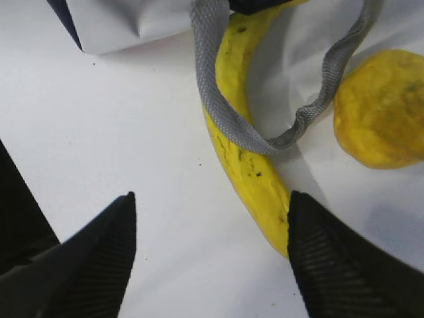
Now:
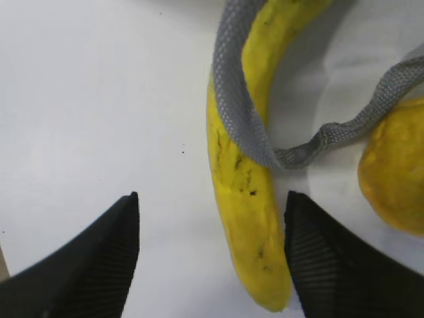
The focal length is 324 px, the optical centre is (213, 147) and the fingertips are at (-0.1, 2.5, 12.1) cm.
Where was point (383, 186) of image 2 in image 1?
[351, 138]
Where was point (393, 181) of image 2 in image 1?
[355, 131]
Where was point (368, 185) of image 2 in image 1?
[342, 141]
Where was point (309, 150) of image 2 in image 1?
[293, 132]
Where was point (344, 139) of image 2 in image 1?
[316, 115]
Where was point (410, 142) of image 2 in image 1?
[355, 100]
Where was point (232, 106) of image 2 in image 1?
[224, 119]
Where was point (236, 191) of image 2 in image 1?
[246, 177]
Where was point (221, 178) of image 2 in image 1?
[232, 170]
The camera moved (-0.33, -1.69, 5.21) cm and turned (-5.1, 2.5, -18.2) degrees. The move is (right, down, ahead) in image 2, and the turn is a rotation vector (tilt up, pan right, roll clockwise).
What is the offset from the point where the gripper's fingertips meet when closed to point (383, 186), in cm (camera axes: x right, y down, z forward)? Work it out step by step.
In image 1: (351, 138)
Lens distortion: small
Corrected for the turn = (351, 138) rotated by (5.1, -2.5, 18.2) degrees = (335, 151)
Disparity in x = 335 - 383 = -48 px
Pixels from centre = 335 - 213 = 122 px
Depth = (focal length * move right - pixels from centre * move ahead) / disparity = (324 * (-0.33) - 122 * 5.21) / (-48) = (-106.92 - 635.62) / (-48) = -742.54 / (-48) = 15.5 cm
Right of the camera = (x - centre x) * depth / focal length = (383 - 213) * 15.5 / 324 = 8.1 cm
Down from the camera = (y - centre y) * depth / focal length = (186 - 147) * 15.5 / 324 = 1.9 cm
From the fingertips = (right, down, depth) - fingertips = (8.1, 1.9, 15.5) - (-0.1, 2.5, 12.1) = (8.2, -0.6, 3.4) cm
Between the fingers? no
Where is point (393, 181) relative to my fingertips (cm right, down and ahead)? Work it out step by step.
In image 1: (355, 131)
Lens distortion: small
Corrected for the turn = (355, 131) rotated by (5.1, -2.5, 18.2) degrees = (341, 145)
Disparity in x = 341 - 393 = -52 px
Pixels from centre = 341 - 213 = 128 px
Depth = (focal length * move right - pixels from centre * move ahead) / disparity = (324 * (-0.33) - 128 * 5.21) / (-52) = (-106.92 - 666.88) / (-52) = -773.8 / (-52) = 14.9 cm
Right of the camera = (x - centre x) * depth / focal length = (393 - 213) * 14.9 / 324 = 8.3 cm
Down from the camera = (y - centre y) * depth / focal length = (181 - 147) * 14.9 / 324 = 1.6 cm
From the fingertips = (right, down, depth) - fingertips = (8.3, 1.6, 14.9) - (-0.1, 2.5, 12.1) = (8.4, -0.9, 2.8) cm
Between the fingers? no
